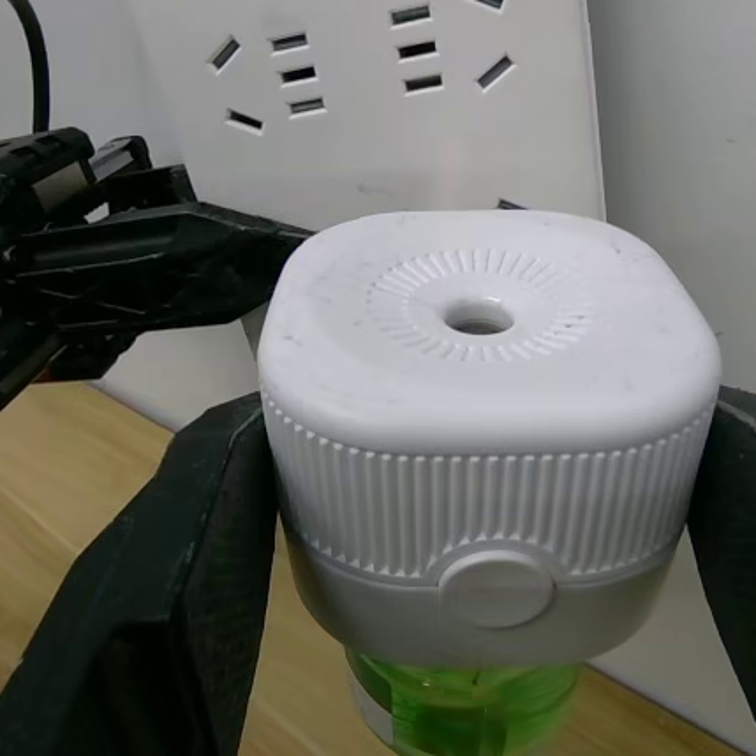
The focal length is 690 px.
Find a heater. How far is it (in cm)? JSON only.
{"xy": [490, 385], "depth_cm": 7.4}
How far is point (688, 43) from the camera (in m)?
0.15
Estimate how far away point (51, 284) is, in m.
0.16
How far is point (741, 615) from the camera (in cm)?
7.7
